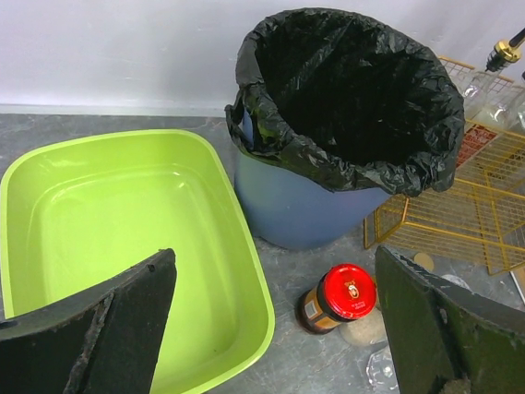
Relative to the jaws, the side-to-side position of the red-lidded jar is 3.1 inches to the right.
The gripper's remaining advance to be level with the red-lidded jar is 4.6 inches.
